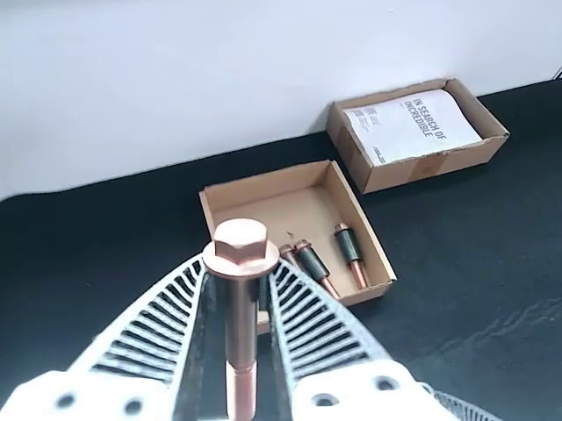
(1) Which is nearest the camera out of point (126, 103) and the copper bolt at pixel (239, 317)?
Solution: copper bolt at pixel (239, 317)
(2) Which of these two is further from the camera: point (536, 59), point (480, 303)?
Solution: point (536, 59)
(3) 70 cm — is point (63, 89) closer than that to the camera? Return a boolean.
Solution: True
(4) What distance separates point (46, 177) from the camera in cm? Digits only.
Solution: 52
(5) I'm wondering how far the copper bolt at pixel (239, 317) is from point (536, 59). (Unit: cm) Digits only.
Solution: 77
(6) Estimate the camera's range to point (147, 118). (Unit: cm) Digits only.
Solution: 50
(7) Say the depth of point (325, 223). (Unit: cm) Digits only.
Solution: 53
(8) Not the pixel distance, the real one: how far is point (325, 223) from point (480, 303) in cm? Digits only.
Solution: 21
